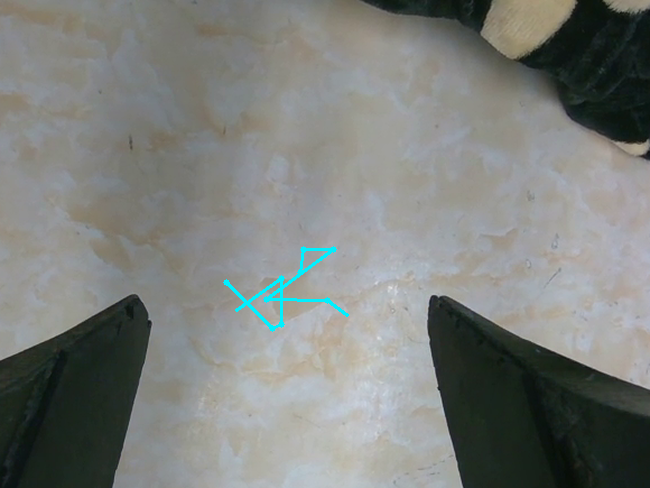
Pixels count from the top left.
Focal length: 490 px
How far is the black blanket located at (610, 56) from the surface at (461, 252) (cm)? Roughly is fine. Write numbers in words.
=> fourteen centimetres
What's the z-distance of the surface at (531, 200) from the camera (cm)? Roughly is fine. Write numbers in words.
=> thirty-four centimetres
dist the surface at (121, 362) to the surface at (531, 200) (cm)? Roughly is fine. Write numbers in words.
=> thirty centimetres
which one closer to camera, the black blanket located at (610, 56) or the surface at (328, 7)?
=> the black blanket located at (610, 56)
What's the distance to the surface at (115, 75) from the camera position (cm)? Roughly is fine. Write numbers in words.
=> twenty-seven centimetres
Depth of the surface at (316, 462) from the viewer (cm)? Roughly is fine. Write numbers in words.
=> thirty-two centimetres
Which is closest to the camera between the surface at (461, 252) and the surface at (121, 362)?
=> the surface at (121, 362)
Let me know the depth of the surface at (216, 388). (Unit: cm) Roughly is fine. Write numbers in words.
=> thirty centimetres
